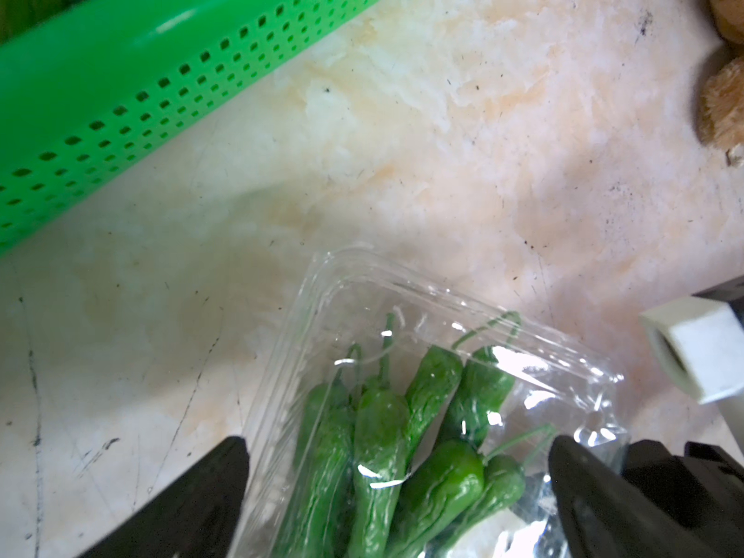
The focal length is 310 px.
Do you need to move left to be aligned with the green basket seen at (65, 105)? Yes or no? Yes.
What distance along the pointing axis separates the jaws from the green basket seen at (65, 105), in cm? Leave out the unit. 2.0
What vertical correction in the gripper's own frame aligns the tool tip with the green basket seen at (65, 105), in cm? up 8.8
